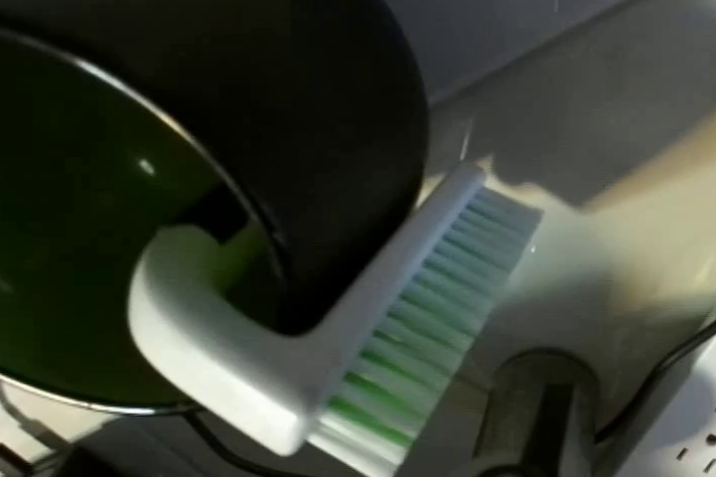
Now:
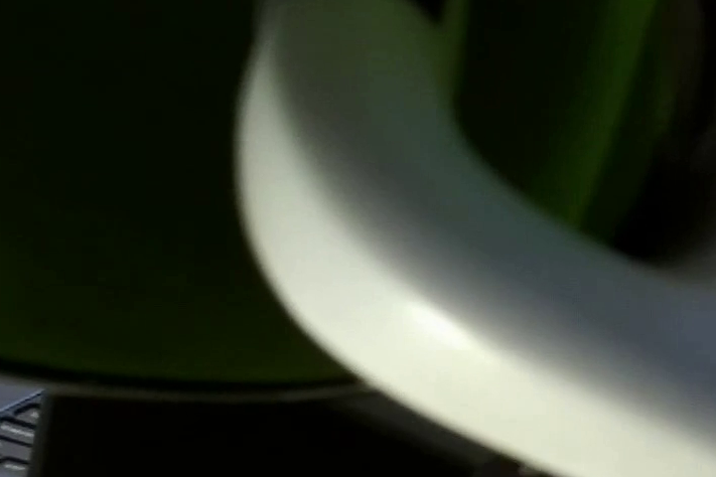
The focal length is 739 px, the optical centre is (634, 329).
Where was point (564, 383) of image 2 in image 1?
[215, 360]
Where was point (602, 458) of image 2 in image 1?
[234, 400]
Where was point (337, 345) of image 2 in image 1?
[144, 347]
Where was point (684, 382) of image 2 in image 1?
[265, 367]
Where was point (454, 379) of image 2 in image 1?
[180, 360]
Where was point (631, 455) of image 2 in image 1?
[244, 398]
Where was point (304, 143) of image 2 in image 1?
[147, 272]
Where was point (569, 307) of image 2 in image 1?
[223, 333]
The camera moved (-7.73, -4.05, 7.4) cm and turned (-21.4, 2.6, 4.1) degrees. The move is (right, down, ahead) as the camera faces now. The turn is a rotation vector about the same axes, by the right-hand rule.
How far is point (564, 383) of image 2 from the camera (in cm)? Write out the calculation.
In image 1: (215, 360)
Lens distortion: small
Without the rotation = (215, 360) rotated by (21.4, -2.6, -4.1) degrees = (140, 106)
Disparity in x = 140 − 564 = -424 px
Pixels from centre = 140 − 634 = -494 px
Depth = (focal length × move right − pixels from centre × move ahead) / disparity = (739 × (-7.73) − (-494) × 7.4) / (-424) = (-5712.47 − (-3655.6)) / (-424) = -2056.87 / (-424) = 4.9 cm
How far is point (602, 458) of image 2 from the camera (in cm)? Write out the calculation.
In image 1: (234, 400)
Lens distortion: small
Without the rotation = (234, 400) rotated by (21.4, -2.6, -4.1) degrees = (174, 149)
Disparity in x = 174 − 602 = -428 px
Pixels from centre = 174 − 634 = -460 px
Depth = (focal length × move right − pixels from centre × move ahead) / disparity = (739 × (-7.73) − (-460) × 7.4) / (-428) = (-5712.47 − (-3404)) / (-428) = -2308.47 / (-428) = 5.4 cm
